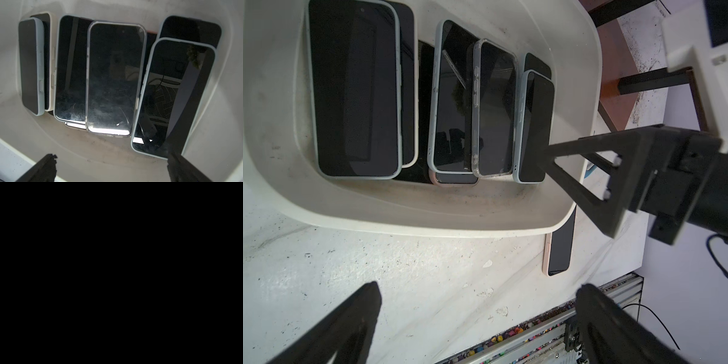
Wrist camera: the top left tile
Lining up the fingers on the pale blue phone at [173, 98] means moving them 8 cm right and 1 cm up.
Ignoring sideways offset, the pale blue phone at [173, 98] is ahead of the fingertips along the tool axis by 8 cm.
